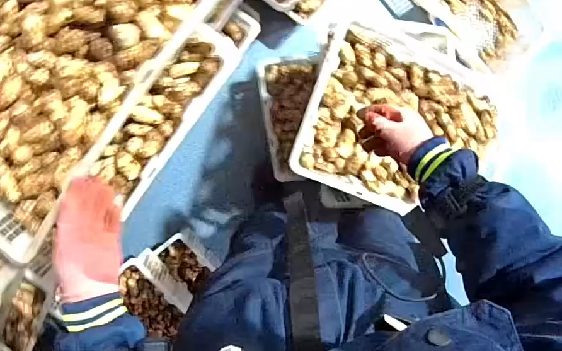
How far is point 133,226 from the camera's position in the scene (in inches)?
47.45

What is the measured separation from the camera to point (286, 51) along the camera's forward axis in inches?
43.72

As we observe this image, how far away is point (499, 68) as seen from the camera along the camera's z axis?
108.5 cm

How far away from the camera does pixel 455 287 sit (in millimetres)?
426

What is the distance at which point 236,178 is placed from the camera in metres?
1.290

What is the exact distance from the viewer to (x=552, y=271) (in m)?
0.320

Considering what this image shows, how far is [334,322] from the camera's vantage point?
387 mm

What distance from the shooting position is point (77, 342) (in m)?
0.329

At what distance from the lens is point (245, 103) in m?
1.239

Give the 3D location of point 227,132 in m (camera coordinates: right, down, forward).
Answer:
(-0.170, -0.141, 1.238)

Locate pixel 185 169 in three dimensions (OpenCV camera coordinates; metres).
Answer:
(-0.304, -0.022, 1.219)

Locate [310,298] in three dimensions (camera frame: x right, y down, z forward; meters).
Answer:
(0.034, 0.136, 0.416)
